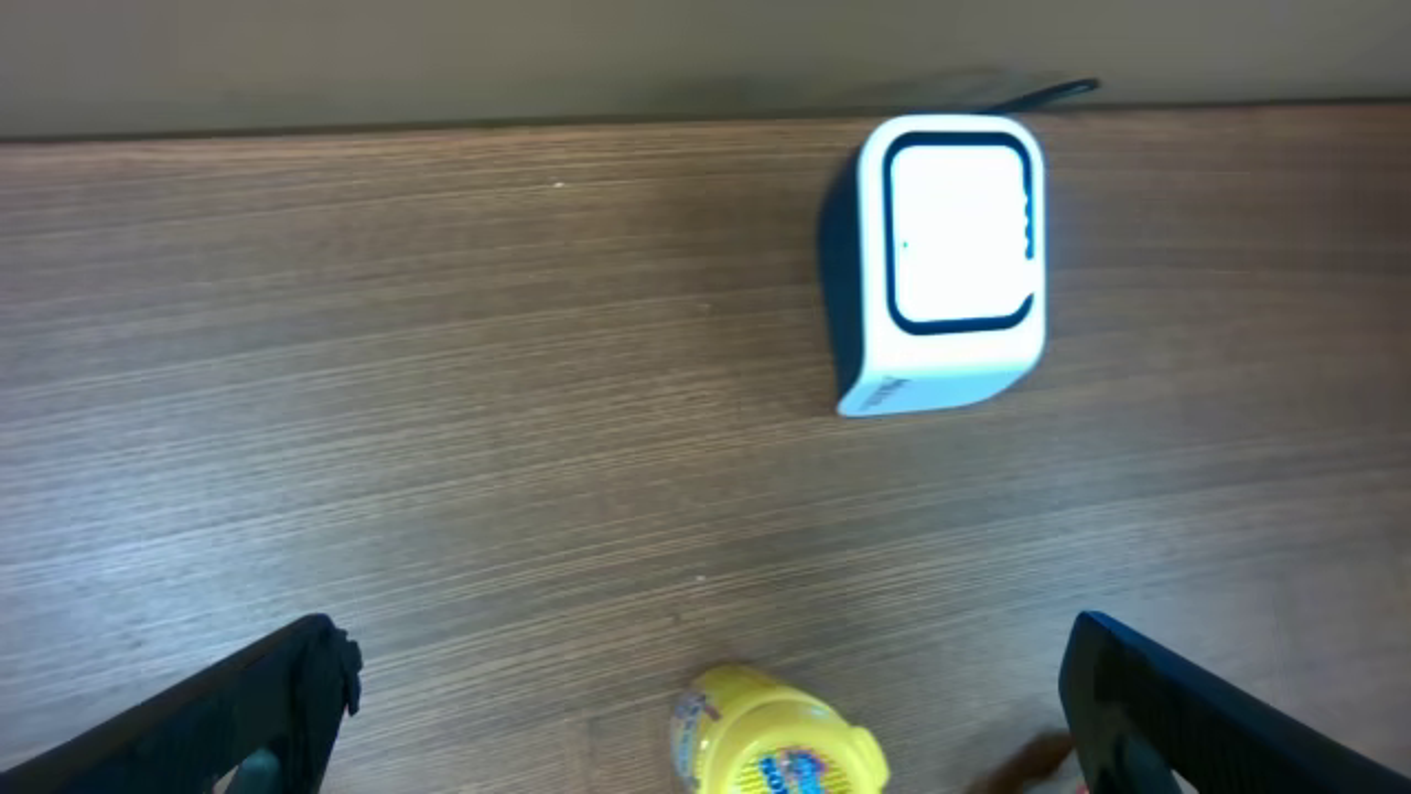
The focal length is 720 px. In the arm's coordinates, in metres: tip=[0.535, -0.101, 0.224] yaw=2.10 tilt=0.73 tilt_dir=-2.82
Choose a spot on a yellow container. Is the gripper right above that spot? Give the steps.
Yellow container: at (761, 739)
Where the gripper would land: (608, 606)
Gap right in the picture ≈ 0.045 m
Gap up in the picture ≈ -0.039 m
Picture right, in the arm's axes = (cos(yaw), sin(yaw)) = (cos(2.10), sin(2.10)) = (-0.505, 0.863)
Picture up, in the arm's axes = (-sin(yaw), cos(yaw)) = (-0.863, -0.505)
Move = gap right × picture right + gap up × picture up = 0.045 × (-0.505, 0.863) + (-0.039) × (-0.863, -0.505) = (0.011, 0.059) m
New position = tip + move = (0.535, -0.101) + (0.011, 0.059) = (0.546, -0.042) m
Length of the move = √(0.011² + 0.059²) = 0.060 m
Lined up (within 0.02 m)? 0.060 ≥ 0.02, so no
